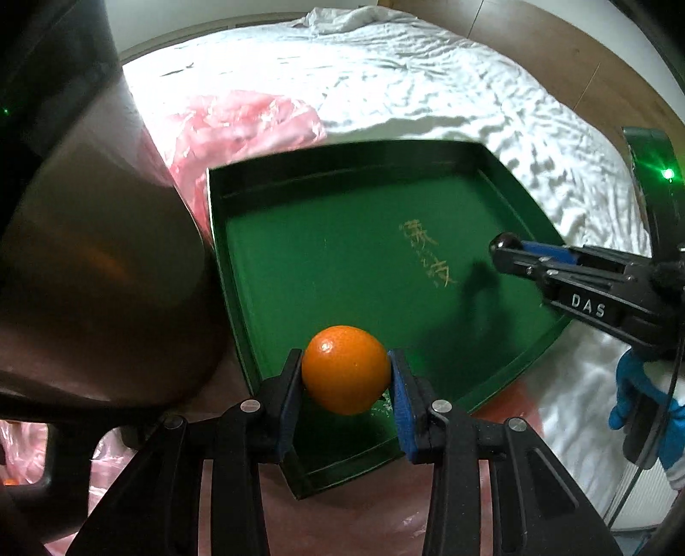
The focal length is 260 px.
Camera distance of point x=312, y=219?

Around 19.7cm.

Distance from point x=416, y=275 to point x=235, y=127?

Around 23.7cm.

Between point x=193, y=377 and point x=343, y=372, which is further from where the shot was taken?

Point x=193, y=377.

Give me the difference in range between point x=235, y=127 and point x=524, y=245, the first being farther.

Around 4.4cm.

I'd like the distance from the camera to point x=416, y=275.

Around 18.8cm.

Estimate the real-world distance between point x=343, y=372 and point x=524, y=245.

Around 18.4cm.

